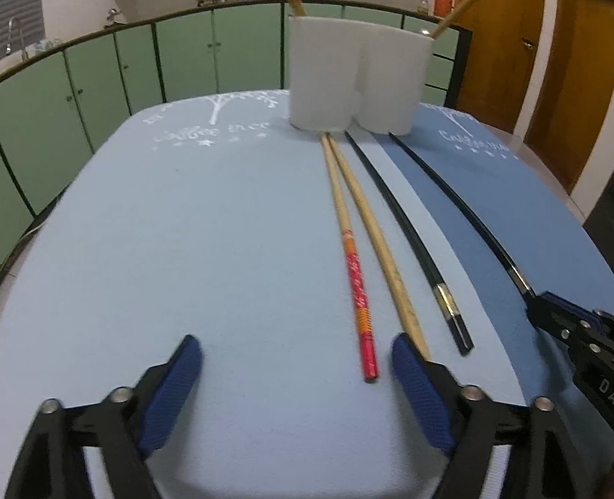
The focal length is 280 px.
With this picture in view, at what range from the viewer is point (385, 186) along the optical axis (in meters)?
0.206

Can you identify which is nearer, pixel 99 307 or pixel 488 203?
pixel 99 307

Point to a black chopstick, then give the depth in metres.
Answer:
(410, 233), 0.171 metres

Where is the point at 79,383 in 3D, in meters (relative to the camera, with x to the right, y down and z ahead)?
(-0.114, 0.067, 0.093)

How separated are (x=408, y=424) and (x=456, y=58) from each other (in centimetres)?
199.7

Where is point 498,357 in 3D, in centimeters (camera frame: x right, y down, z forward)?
(10.4, 5.7, 11.7)

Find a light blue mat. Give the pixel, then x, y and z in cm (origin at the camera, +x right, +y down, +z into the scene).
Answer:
(159, 246), at (-9.2, -0.2, 15.8)

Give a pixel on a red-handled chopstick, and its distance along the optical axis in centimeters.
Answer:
[353, 265], 15.1 centimeters

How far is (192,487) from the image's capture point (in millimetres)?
73

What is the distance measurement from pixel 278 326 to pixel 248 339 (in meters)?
0.015

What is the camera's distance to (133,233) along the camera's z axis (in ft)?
0.542

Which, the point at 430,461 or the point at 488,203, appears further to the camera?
the point at 488,203

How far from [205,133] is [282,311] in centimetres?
22.5

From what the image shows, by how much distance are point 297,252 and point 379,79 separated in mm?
208

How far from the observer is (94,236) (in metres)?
0.161

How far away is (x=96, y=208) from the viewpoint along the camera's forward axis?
184 millimetres

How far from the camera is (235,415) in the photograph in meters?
0.098

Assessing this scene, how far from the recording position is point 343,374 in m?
0.113

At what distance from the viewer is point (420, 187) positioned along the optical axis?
0.707 ft

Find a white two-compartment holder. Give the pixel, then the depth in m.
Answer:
(356,73), 0.234 m

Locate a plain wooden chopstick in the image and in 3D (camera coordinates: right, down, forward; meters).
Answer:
(381, 246), at (0.043, -0.002, 0.159)

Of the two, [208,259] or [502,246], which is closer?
[208,259]
